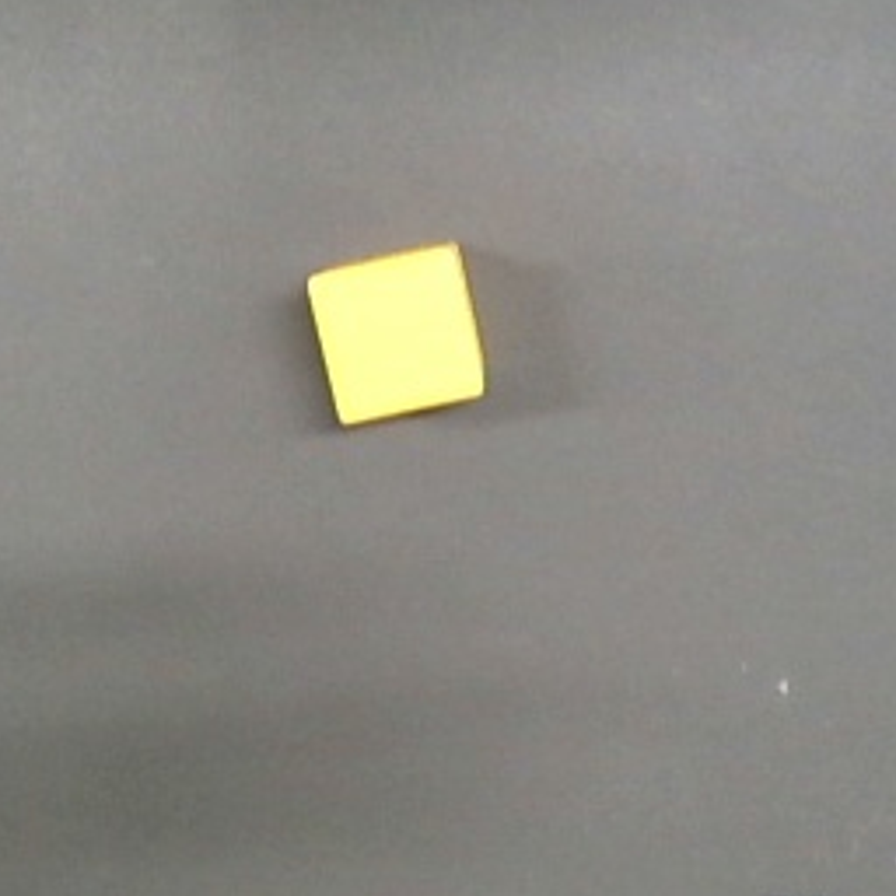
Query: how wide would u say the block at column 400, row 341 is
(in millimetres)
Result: 51
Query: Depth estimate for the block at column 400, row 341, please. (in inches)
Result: 17.6
